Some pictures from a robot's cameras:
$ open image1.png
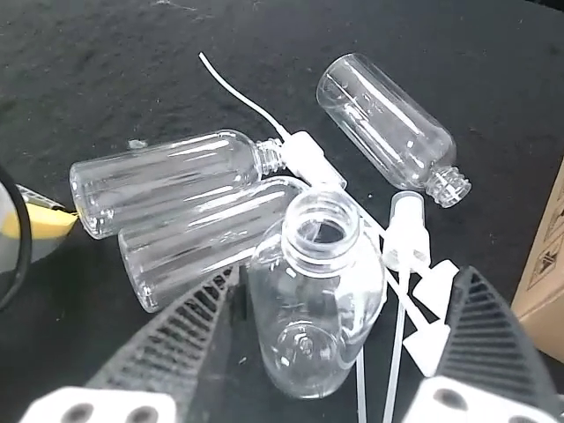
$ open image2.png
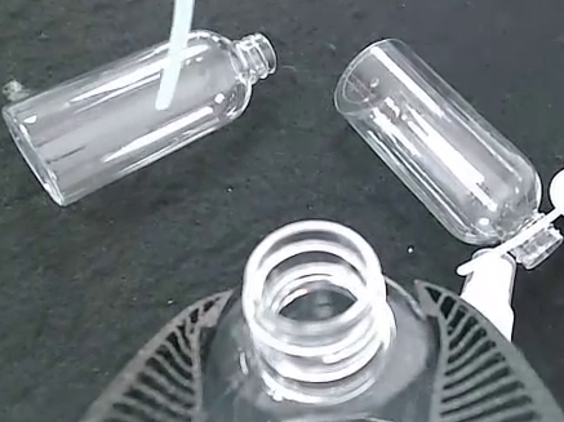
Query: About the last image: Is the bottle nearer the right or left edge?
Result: Left.
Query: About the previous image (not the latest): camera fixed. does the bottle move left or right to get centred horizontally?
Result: Left.
